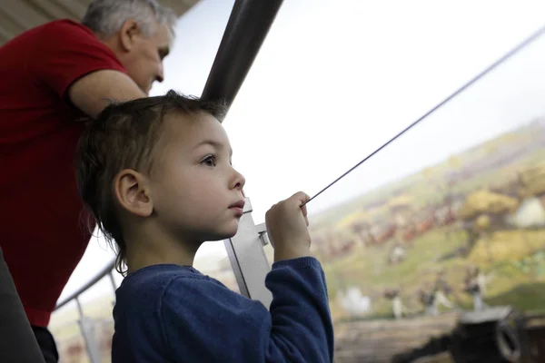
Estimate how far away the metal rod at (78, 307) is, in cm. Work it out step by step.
Edge pixels: (76, 297), (81, 317)
True span ≈ 8.3 cm
Span in pixels = √((81 − 76)² + (317 − 297)²) = 21 px
Focal length ≈ 500 px
Distance from the camera = focal length × true span / span in pixels = 500 × 8.3 / 21 = 197.6 cm
